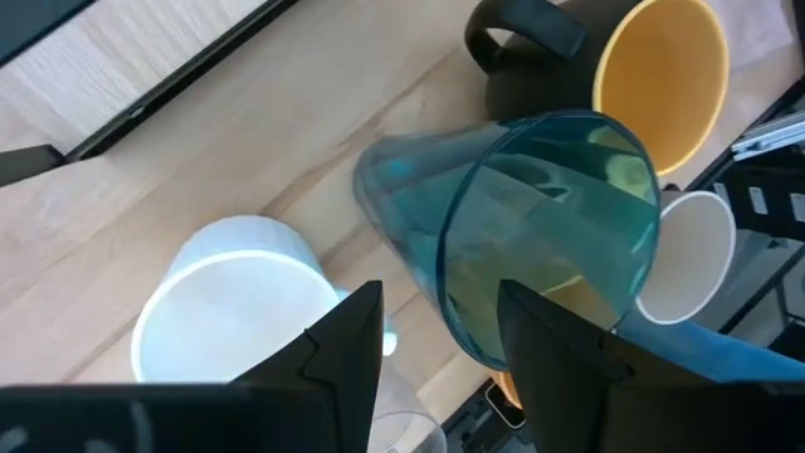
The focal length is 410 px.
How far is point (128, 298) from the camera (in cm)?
23.3
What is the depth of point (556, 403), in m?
0.074
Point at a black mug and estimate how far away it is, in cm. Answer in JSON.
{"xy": [624, 58], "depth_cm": 23.7}
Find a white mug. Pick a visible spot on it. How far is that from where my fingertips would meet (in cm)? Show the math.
Where the fingertips would meet: at (443, 301), depth ≈ 11.0 cm
White mug: at (697, 222), depth ≈ 25.5 cm
Ahead = object depth − fingertip depth = 25.5 − 11.0 = 14.5 cm
Right of the fingertips ≈ 17.4 cm
Down from the fingertips ≈ -2.4 cm
Distance = √(ahead² + right² + down²) = √(14.5² + 17.4² + (-2.4)²) = 22.8 cm
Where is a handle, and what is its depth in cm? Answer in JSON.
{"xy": [541, 20], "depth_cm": 18.7}
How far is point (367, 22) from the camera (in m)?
0.242
